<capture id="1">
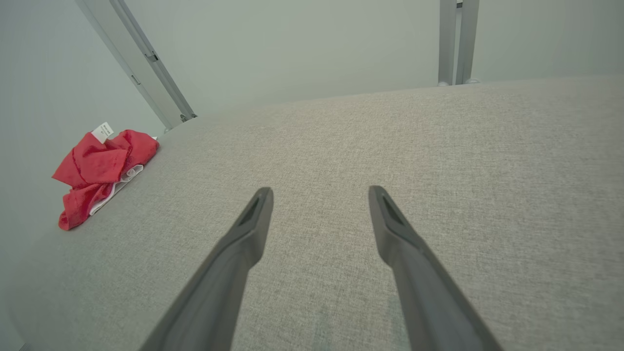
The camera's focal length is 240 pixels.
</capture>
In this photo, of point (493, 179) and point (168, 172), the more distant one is point (168, 172).
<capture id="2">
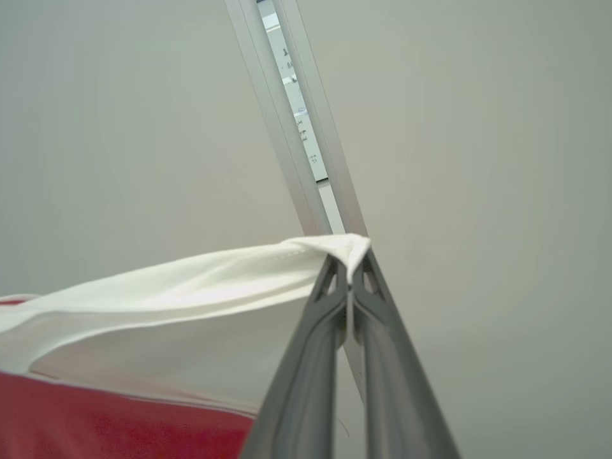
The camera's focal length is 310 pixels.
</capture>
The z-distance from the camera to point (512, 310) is 0.40 metres.
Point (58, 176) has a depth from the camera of 0.53 metres.
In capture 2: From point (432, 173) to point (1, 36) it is 0.70 metres.
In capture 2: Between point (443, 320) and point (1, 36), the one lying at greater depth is point (1, 36).
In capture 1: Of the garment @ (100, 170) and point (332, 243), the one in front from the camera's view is point (332, 243).
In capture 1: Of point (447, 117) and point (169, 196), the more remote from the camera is point (169, 196).
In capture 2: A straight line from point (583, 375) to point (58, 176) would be 0.85 metres long.
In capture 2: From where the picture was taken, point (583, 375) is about 0.39 metres away.
